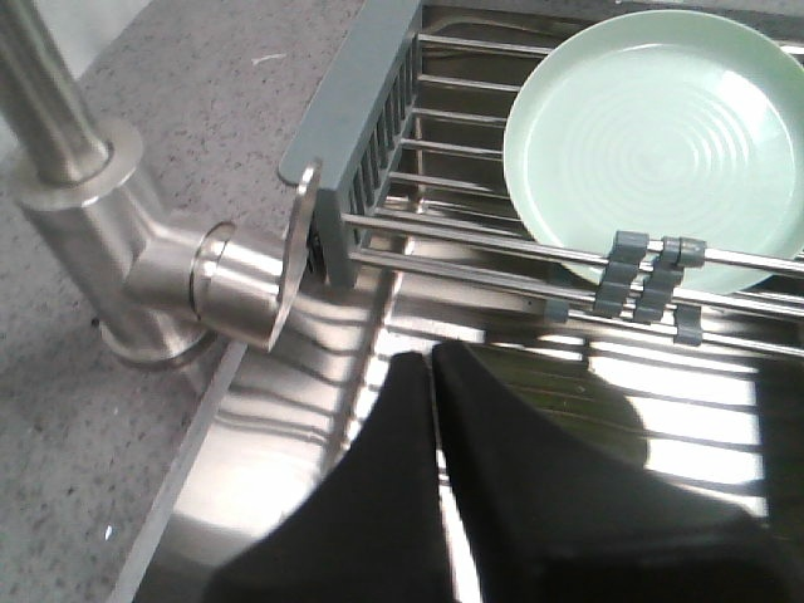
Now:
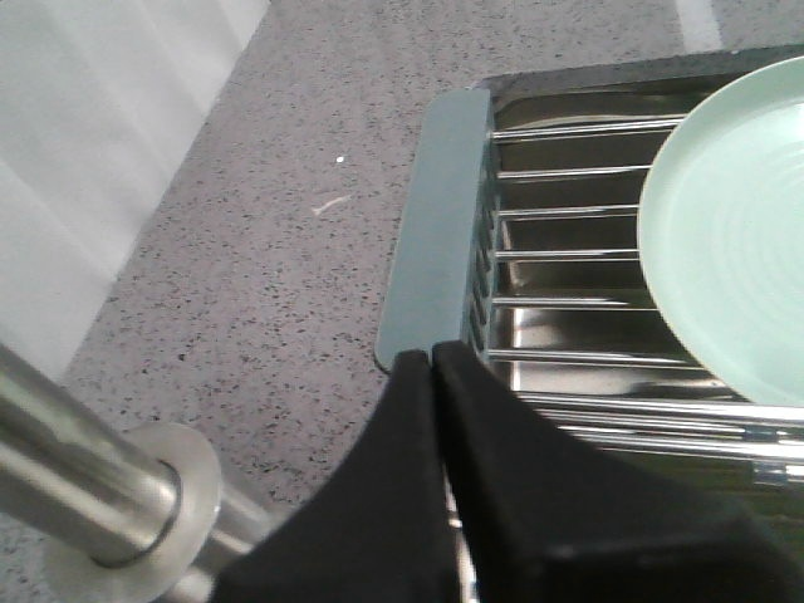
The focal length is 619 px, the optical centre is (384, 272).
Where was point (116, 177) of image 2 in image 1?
[84, 1]
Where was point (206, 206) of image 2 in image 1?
[160, 43]
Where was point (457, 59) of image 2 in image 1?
out of view
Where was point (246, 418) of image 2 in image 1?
[166, 197]
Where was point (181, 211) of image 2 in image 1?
[137, 43]
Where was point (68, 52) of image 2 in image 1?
out of view
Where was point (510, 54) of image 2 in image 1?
out of view
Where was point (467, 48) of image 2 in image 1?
out of view
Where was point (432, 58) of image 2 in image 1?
out of view
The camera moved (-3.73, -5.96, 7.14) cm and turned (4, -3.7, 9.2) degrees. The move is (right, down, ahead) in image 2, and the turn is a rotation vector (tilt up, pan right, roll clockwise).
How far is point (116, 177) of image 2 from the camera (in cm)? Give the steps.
Match in image 1: (84, 1)
Lens distortion: small
Without the rotation = (84, 1) rotated by (-4, 3.7, -9.2) degrees = (105, 103)
Parallax in y = 103 - 177 = -74 px
Pixels from centre = 103 - 272 = -169 px
Depth = (focal length · move down - pixels from centre · move ahead) / parallax = (619 · (-5.96) - (-169) · 7.14) / (-74) = (-3689.24 - (-1206.66)) / (-74) = -2482.58 / (-74) = 33.5 cm
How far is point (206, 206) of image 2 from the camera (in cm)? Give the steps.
Match in image 1: (160, 43)
Lens distortion: small
Without the rotation = (160, 43) rotated by (-4, 3.7, -9.2) degrees = (180, 129)
Parallax in y = 129 - 206 = -77 px
Pixels from centre = 129 - 272 = -143 px
Depth = (focal length · move down - pixels from centre · move ahead) / parallax = (619 · (-5.96) - (-143) · 7.14) / (-77) = (-3689.24 - (-1021.02)) / (-77) = -2668.22 / (-77) = 34.7 cm
